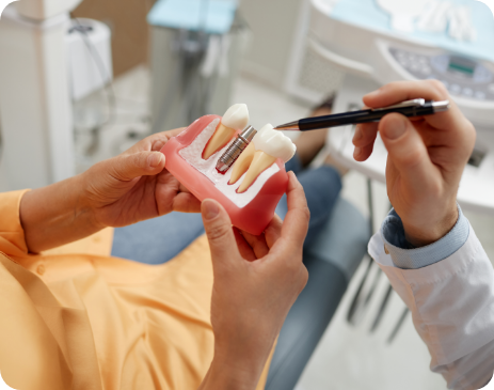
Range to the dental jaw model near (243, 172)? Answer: 547 mm
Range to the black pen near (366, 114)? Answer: 466 mm
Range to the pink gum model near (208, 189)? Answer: 529 mm
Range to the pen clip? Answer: 446 mm
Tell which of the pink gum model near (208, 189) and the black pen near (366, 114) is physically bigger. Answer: the black pen
